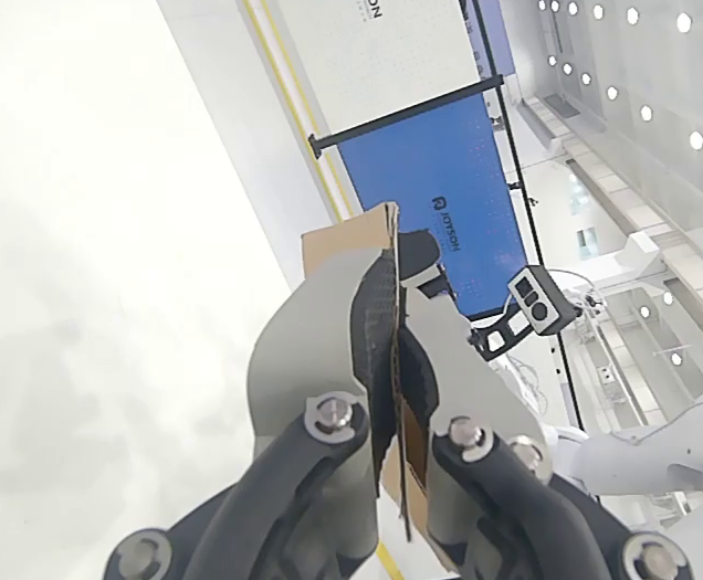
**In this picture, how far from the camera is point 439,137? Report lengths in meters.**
It's roughly 3.173 meters from the lens.

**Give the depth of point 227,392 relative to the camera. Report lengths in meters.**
It's 0.601 meters away.

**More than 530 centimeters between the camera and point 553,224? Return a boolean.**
True

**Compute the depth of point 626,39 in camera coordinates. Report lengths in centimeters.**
Its depth is about 634.6 centimeters.

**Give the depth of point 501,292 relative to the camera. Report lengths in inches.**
Looks like 143.3 inches.

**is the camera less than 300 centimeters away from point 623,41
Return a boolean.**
False

